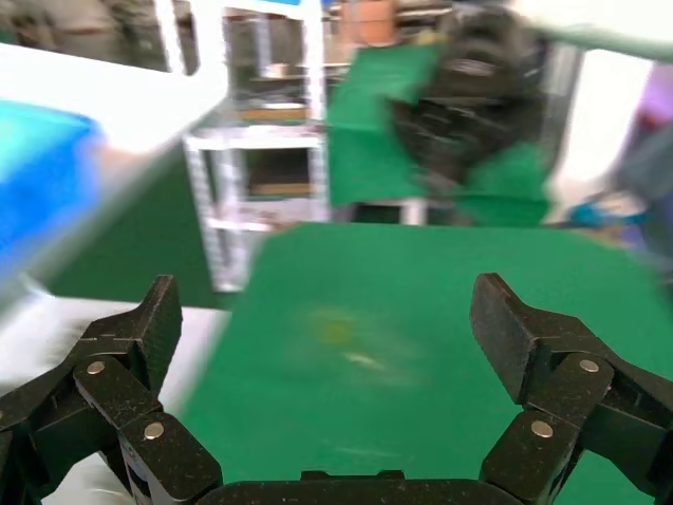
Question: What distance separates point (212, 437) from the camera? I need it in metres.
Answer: That's 0.499 m.

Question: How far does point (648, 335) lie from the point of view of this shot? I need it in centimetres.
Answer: 59.1 cm.

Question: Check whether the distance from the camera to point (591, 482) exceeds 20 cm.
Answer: Yep.

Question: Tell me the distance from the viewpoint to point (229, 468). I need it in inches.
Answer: Depth: 18.4 in.

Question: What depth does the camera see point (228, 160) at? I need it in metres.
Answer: 1.645 m.

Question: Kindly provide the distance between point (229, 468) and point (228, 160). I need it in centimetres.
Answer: About 133.4 cm, straight-line.

